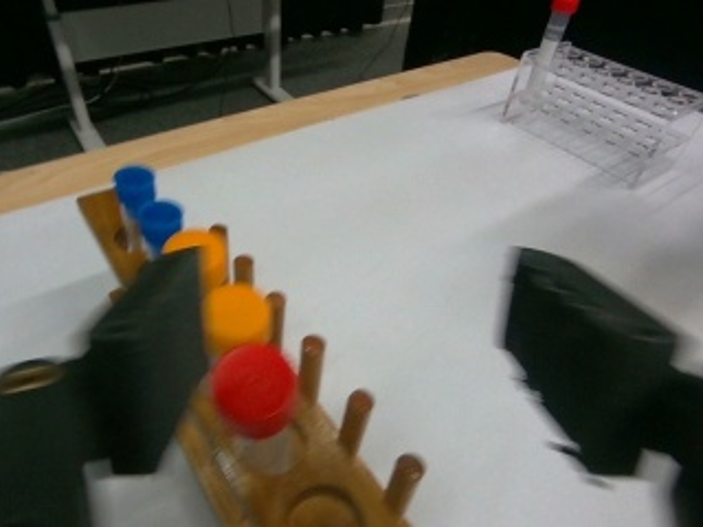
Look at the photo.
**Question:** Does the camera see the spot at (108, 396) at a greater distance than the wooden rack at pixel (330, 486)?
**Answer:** nope

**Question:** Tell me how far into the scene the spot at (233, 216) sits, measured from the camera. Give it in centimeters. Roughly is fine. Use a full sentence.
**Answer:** In this image, the depth of the spot at (233, 216) is roughly 37 cm.

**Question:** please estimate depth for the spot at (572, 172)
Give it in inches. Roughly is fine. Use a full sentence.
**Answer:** The depth of the spot at (572, 172) is 19 in.

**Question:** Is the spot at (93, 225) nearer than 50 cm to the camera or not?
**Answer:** yep

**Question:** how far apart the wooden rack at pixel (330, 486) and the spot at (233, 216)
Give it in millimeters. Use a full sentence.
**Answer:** Between the wooden rack at pixel (330, 486) and the spot at (233, 216), the distance is 234 mm.

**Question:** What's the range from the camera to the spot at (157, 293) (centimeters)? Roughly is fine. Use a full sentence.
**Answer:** The camera sees the spot at (157, 293) at a depth of 7 cm.

